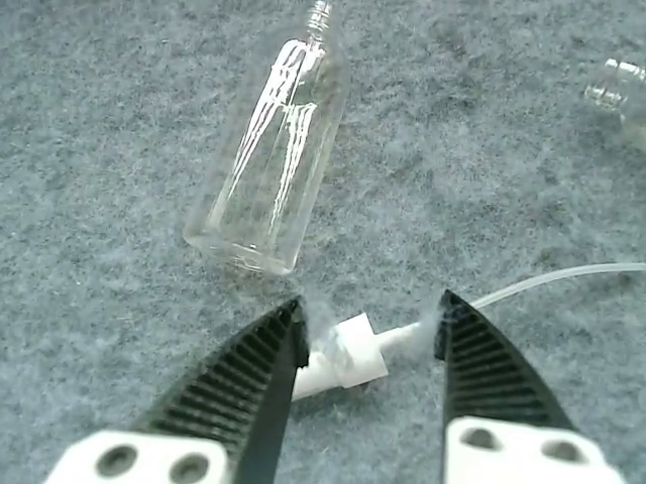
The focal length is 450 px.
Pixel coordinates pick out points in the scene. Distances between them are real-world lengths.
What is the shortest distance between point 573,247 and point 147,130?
0.19 metres

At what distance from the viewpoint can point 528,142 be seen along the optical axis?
0.19 meters

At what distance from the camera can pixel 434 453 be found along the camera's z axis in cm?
16.2

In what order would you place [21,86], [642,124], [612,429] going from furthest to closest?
[21,86] > [642,124] > [612,429]

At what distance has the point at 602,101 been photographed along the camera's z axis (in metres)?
0.20

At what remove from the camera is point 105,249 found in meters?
0.19

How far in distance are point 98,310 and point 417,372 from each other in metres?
0.13

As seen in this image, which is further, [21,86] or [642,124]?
[21,86]

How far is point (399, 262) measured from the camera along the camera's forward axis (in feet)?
0.60

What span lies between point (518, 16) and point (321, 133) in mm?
108

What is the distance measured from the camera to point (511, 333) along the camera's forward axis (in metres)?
0.17

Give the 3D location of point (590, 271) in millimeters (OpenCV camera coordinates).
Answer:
(103, 11, 177)

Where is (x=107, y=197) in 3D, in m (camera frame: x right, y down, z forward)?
(-0.094, -0.020, 0.198)

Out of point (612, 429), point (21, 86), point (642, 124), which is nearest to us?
point (612, 429)

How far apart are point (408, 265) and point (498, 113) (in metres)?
0.08

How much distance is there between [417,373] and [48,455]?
5.54 inches

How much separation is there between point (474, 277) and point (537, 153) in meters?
0.06

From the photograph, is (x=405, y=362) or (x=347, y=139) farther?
(x=347, y=139)

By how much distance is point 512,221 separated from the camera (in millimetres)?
184

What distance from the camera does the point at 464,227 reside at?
7.28 inches

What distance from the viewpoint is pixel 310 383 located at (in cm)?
15.9

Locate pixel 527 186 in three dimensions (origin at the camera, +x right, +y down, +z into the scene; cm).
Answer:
(8.4, -2.3, 18.8)

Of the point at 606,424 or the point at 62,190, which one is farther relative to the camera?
the point at 62,190
